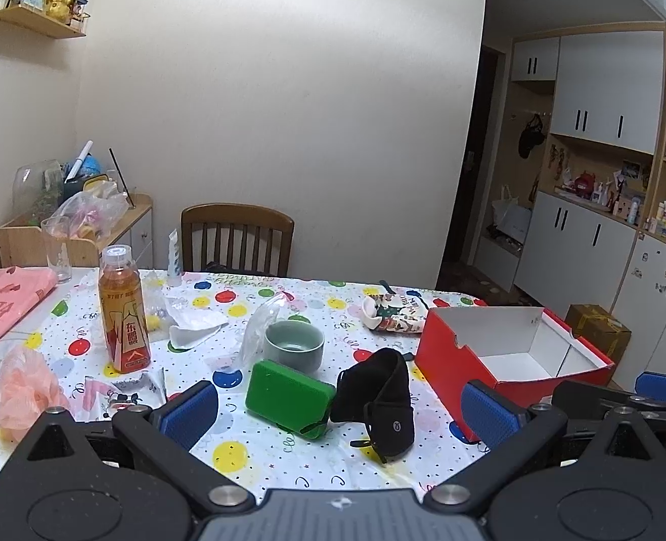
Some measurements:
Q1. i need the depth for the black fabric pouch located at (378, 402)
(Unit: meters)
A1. 0.43 m

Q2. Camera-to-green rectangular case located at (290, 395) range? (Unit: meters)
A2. 0.44 m

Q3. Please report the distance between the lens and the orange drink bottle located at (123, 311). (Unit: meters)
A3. 0.47 m

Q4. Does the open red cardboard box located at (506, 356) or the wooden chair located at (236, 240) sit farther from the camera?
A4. The wooden chair

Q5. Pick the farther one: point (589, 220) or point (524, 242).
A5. Point (524, 242)

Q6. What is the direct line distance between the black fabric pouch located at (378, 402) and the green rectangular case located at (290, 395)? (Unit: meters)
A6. 0.11 m

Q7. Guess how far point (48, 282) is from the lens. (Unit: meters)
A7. 0.66 m

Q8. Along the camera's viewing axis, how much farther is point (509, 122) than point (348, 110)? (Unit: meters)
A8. 1.59 m

